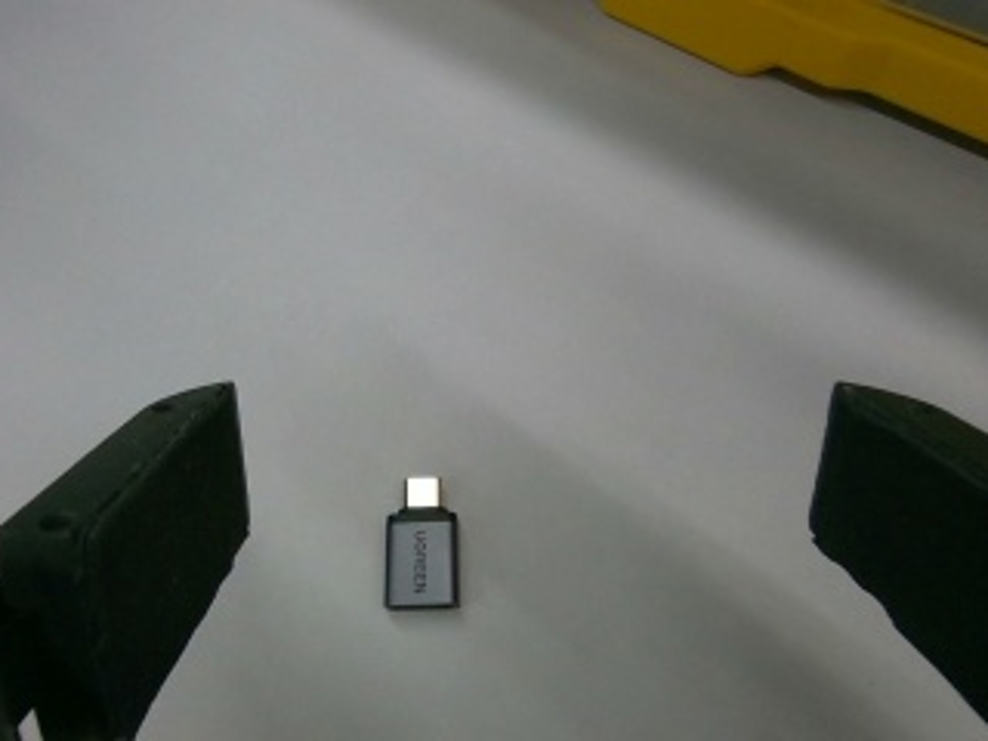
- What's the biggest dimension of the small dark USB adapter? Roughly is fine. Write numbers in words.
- twenty-five millimetres
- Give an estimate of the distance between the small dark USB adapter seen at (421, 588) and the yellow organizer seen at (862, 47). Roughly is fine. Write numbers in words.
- one hundred sixty-seven millimetres
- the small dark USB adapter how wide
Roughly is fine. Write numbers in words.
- thirteen millimetres
